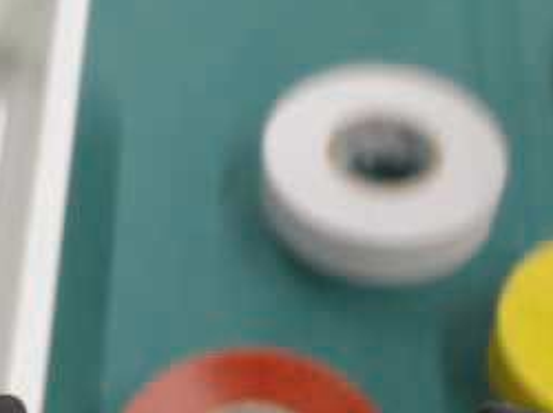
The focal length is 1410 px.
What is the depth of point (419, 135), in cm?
45.0
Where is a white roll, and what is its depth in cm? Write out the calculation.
Location: (381, 155)
Endpoints: (264, 174), (505, 174)
Apparent size = 505 - 264 = 241 px
True size ≈ 7.5 cm
Distance from the camera = focal length × true size / apparent size = 1410 × 7.5 / 241 = 43.9 cm
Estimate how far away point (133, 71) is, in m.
0.488
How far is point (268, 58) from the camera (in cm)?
49.6
